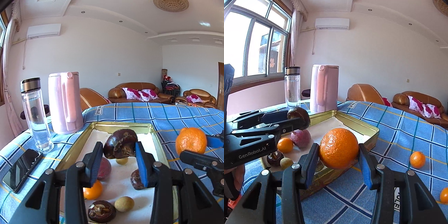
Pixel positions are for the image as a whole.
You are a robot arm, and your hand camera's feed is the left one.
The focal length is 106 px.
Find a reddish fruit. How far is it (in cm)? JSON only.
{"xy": [104, 168], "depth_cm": 16.3}
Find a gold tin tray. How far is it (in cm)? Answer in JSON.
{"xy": [77, 143], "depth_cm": 23.3}
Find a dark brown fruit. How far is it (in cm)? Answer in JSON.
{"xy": [120, 144], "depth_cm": 11.0}
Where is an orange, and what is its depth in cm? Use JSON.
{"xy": [190, 140], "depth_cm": 10.9}
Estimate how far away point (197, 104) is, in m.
2.53
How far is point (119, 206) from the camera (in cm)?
10.9
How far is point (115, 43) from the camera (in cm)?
249.5
